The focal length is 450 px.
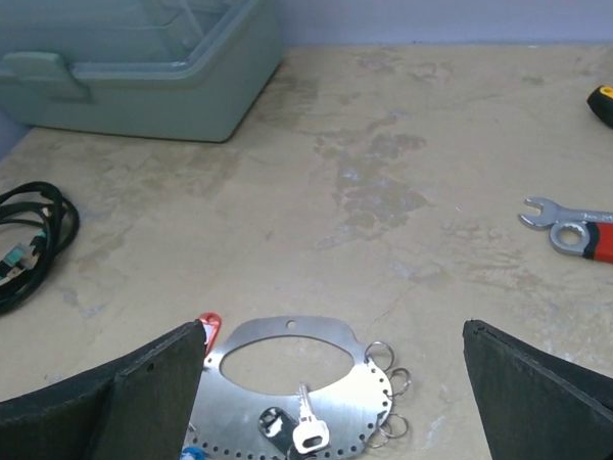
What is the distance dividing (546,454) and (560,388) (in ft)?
0.051

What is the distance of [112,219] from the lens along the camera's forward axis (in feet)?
1.732

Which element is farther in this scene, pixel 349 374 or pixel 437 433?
pixel 349 374

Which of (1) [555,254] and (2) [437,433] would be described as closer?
(2) [437,433]

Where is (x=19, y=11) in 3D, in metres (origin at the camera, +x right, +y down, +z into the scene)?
(-0.308, -0.235, 0.505)

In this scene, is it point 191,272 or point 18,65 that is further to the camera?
point 18,65

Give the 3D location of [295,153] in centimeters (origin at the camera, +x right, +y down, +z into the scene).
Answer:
(-1.1, -8.7, 51.3)

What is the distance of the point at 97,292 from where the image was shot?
46.5 cm

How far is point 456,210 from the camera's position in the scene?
15.97 inches

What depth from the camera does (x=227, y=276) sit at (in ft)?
1.414

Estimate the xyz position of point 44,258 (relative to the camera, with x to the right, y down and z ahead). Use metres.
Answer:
(-0.275, 0.030, 0.485)

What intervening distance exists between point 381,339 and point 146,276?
0.819ft

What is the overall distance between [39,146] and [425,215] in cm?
57.0

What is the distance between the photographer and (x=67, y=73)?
52.2 cm

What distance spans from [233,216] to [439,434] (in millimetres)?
293

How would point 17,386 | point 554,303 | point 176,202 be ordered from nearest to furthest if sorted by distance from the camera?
point 554,303
point 17,386
point 176,202

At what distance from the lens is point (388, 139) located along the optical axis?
48.7cm

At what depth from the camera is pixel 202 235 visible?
47.4 centimetres

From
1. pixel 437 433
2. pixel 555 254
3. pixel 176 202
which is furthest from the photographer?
pixel 176 202

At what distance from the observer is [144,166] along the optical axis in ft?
1.888

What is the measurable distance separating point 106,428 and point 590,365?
32.1 centimetres

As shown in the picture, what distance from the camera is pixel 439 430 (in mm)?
297

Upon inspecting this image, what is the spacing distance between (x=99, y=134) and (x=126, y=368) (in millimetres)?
625
